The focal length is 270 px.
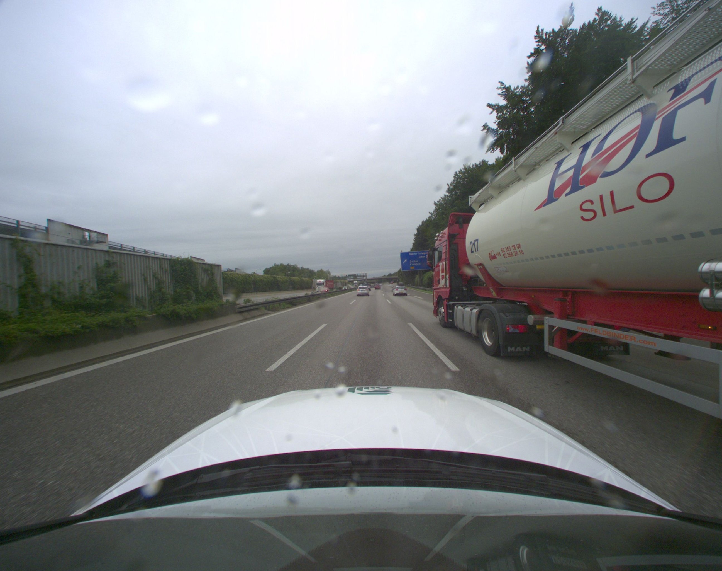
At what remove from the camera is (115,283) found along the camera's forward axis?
24.8 ft

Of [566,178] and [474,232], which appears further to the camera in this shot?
[474,232]

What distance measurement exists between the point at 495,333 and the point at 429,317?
712 centimetres

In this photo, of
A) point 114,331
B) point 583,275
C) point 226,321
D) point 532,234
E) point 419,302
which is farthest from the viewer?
point 419,302

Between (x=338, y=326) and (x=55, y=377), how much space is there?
707 centimetres

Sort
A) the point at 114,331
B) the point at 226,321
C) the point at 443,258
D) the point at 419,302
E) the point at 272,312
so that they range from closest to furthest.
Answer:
the point at 114,331 → the point at 443,258 → the point at 226,321 → the point at 272,312 → the point at 419,302

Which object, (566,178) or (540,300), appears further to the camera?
(540,300)

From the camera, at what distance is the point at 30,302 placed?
5.71m

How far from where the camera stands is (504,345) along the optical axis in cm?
521

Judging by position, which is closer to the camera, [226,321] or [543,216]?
[543,216]

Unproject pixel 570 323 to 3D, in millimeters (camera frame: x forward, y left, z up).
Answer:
(3682, -2783, -535)

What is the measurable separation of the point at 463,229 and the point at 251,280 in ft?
190

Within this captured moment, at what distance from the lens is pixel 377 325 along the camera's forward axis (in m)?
10.2

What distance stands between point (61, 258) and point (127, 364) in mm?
3257

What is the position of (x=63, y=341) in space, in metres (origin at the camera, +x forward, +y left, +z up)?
(5.44, 6.09, -1.14)

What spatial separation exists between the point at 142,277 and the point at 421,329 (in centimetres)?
924

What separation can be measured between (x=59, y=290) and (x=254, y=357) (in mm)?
4890

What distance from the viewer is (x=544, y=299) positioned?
15.7 feet

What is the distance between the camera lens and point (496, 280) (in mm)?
7077

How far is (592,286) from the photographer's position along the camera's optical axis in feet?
12.5

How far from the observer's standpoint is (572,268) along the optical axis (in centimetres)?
380

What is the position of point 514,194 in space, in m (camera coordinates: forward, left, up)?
(4.89, -2.68, 1.60)

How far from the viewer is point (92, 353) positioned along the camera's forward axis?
584 cm
